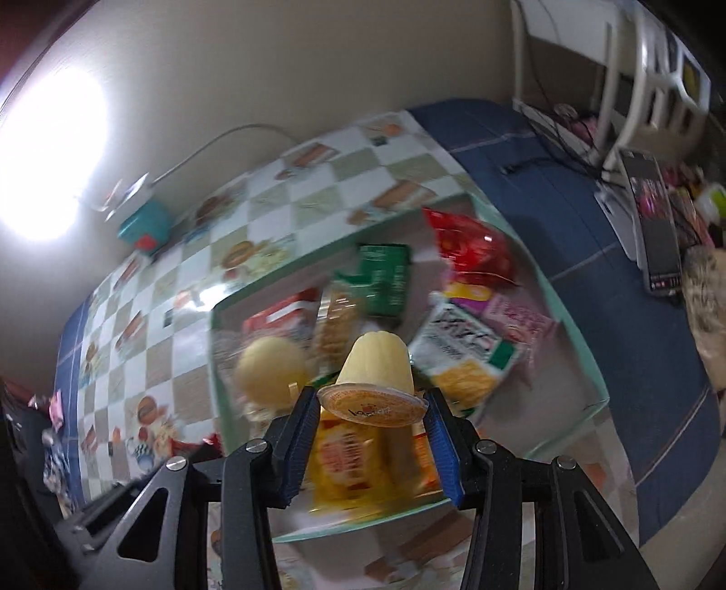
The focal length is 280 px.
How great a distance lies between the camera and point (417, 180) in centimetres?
30.2

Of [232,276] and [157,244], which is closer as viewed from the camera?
[232,276]

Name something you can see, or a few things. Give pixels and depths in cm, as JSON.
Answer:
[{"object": "green packet", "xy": [386, 282], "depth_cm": 22.5}, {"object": "pale yellow ribbed jelly cup", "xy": [376, 363], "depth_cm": 11.8}, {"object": "yellow snack bag", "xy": [344, 459], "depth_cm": 15.6}]

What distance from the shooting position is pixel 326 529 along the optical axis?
0.568 ft

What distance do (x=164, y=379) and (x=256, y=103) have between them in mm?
423

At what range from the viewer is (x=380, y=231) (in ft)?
0.846

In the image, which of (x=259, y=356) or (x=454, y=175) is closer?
(x=259, y=356)

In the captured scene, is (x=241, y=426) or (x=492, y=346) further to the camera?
(x=241, y=426)

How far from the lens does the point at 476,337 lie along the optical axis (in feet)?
0.529

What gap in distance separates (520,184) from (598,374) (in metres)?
0.237

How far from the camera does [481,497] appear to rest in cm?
6.2

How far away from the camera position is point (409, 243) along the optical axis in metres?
0.267

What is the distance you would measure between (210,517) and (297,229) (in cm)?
33.8

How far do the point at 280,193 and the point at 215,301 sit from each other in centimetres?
17.8

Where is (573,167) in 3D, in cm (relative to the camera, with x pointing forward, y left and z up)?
(26.7, -28.7, 21.3)

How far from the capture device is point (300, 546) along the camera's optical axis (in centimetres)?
17.5

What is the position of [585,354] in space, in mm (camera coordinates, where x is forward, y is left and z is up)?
(165, -166, -26)

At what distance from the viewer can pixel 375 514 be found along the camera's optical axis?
0.171 meters
